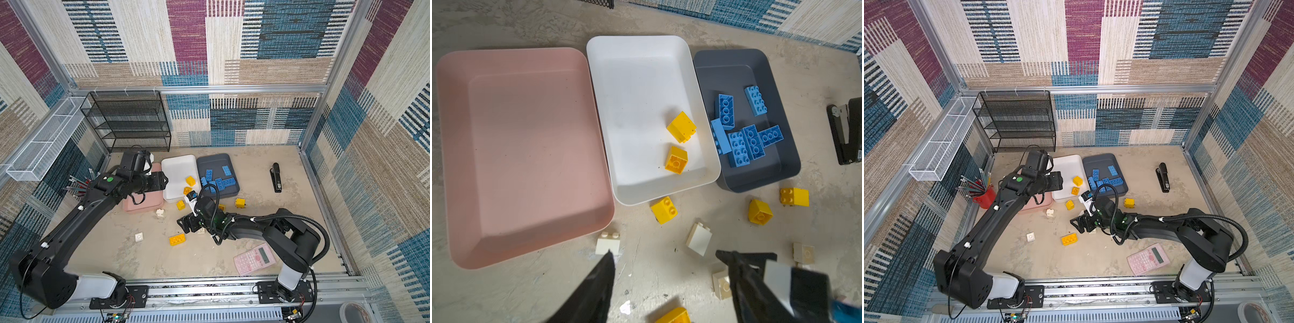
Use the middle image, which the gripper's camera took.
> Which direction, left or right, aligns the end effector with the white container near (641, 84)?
Left
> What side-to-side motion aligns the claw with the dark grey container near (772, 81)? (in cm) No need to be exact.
Right by 23cm
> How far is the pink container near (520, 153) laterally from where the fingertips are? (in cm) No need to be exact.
Left by 23cm
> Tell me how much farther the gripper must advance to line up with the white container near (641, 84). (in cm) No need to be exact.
About 31cm
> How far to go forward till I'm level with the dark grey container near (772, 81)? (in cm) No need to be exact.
About 36cm
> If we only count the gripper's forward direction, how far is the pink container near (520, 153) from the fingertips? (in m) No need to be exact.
About 0.19m
